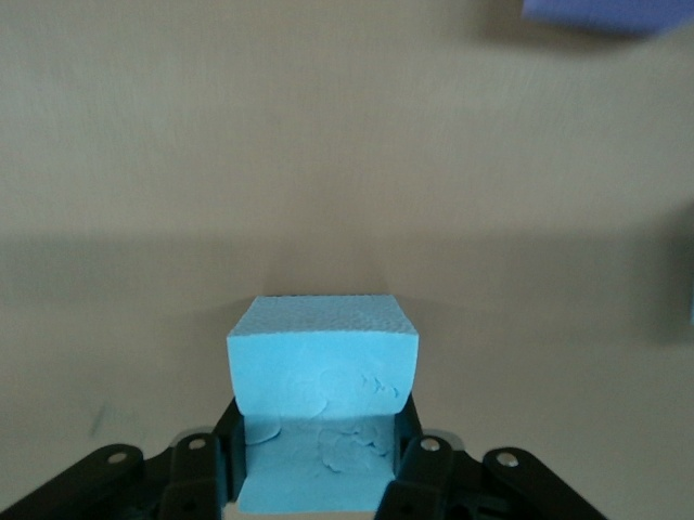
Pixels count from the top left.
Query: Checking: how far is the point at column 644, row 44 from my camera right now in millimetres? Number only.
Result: 169
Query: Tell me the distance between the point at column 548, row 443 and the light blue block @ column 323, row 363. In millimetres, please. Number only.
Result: 143
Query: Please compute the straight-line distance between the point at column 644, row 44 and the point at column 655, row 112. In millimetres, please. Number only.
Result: 27
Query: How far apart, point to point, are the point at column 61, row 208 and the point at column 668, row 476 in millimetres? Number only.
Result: 311
